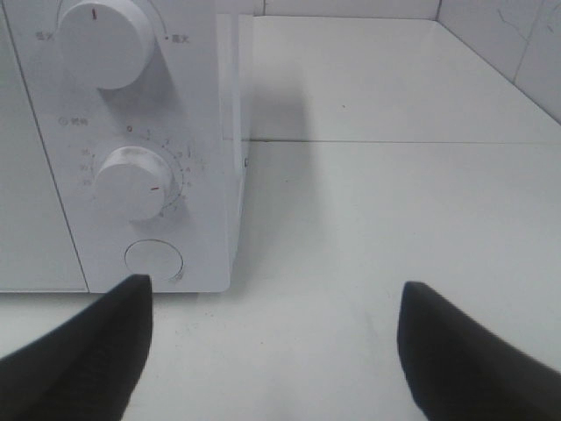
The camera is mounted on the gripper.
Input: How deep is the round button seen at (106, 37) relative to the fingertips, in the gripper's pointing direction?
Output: The along-axis distance from the fingertips to the round button seen at (106, 37) works out to 95 millimetres.
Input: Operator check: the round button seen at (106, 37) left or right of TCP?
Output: For alignment with the round button seen at (106, 37), the direction of travel is left.
